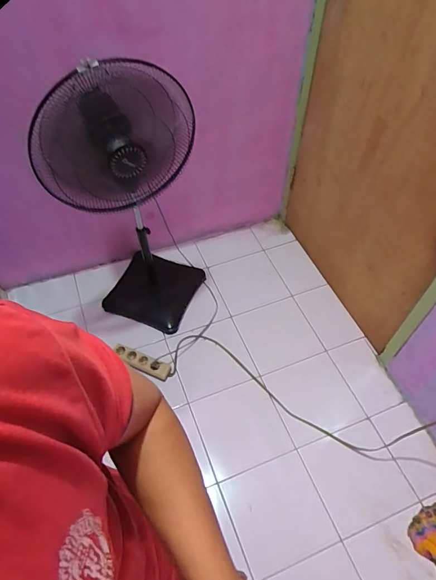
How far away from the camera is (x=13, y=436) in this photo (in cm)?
22.9

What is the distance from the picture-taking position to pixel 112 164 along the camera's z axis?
1053 millimetres

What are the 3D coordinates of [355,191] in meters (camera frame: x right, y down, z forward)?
(0.502, -0.362, 1.473)

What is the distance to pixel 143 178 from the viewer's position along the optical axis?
3.565 ft

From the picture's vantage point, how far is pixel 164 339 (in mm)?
1672

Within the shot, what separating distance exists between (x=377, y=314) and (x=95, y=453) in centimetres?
146.2

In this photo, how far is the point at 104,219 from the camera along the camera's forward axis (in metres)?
1.61

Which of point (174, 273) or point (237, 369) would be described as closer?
point (237, 369)

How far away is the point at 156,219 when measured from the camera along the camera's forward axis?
184.9 cm

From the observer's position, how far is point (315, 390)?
1.56 metres

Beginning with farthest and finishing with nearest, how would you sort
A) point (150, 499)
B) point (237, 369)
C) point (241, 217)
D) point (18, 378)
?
point (241, 217)
point (237, 369)
point (150, 499)
point (18, 378)

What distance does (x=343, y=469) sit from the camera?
1387mm

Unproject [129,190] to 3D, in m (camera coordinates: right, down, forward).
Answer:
(-0.247, -0.278, 1.120)

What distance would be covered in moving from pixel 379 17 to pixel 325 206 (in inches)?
29.09

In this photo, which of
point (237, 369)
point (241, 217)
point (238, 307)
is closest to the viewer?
point (237, 369)

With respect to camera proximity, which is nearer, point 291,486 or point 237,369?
point 291,486

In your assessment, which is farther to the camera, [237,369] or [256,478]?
[237,369]

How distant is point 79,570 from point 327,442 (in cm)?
132.3

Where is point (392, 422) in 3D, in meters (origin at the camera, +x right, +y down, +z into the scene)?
(0.626, 0.477, 1.447)

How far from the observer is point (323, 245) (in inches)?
74.31

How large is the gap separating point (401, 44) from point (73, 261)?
146.0 cm

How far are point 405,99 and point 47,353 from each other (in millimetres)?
1171

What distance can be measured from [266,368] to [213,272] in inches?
20.42
